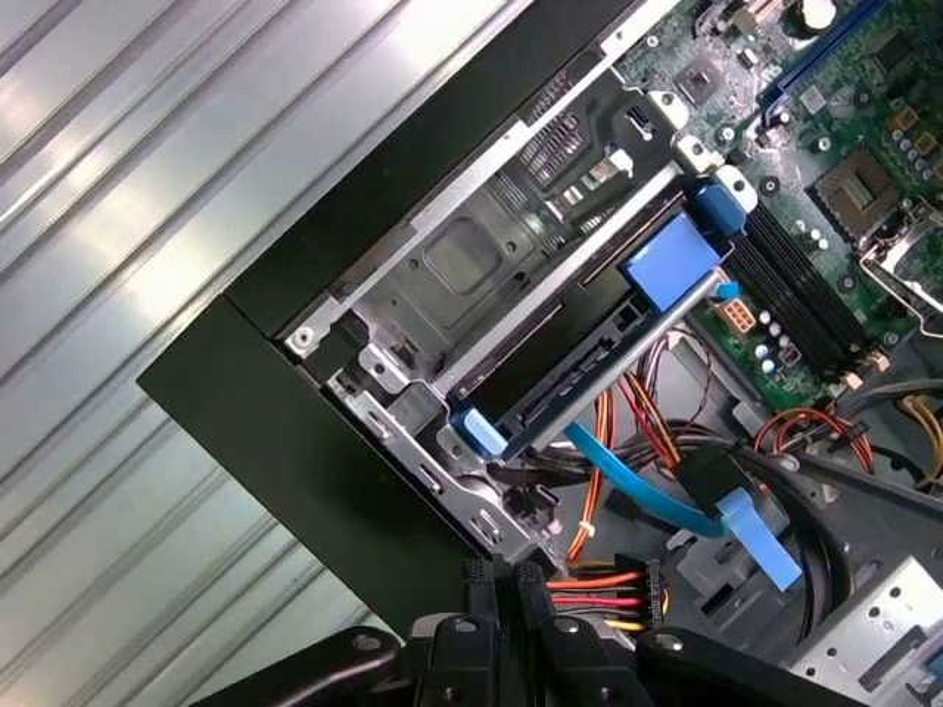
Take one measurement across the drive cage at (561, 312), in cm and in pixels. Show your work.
Actual size ≈ 14.2 cm
Opposite edges: (396, 463), (725, 164)
Size in pixels = √((725 - 396)² + (463 - 164)²) = 445 px
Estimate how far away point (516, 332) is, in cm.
19.1
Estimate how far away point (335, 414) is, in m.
0.17
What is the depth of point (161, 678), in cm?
34.5
